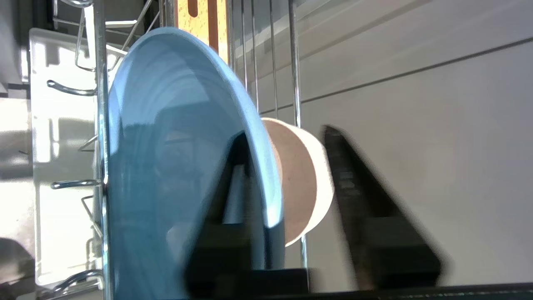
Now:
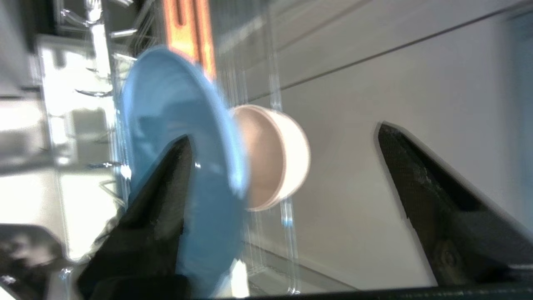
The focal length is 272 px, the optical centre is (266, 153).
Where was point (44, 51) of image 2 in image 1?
[36, 46]
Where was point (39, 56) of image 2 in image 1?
[30, 51]
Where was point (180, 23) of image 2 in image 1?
[191, 13]
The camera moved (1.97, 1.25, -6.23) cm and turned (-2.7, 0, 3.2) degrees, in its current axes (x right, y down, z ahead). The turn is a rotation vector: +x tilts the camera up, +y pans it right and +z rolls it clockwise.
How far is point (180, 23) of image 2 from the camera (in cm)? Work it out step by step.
Same point in image 1: (191, 13)
Lens distortion: small
With the camera's turn undone = (191, 13) rotated by (2.7, 0, -3.2) degrees = (181, 1)
Shift in y = 1 - 23 = -22 px
Pixels from centre = 1 - 153 = -152 px
Depth = (focal length * move down - pixels from centre * move ahead) / shift = (272 * 1.25 - (-152) * (-6.23)) / (-22) = (340 - 946.96) / (-22) = -606.96 / (-22) = 27.6 cm
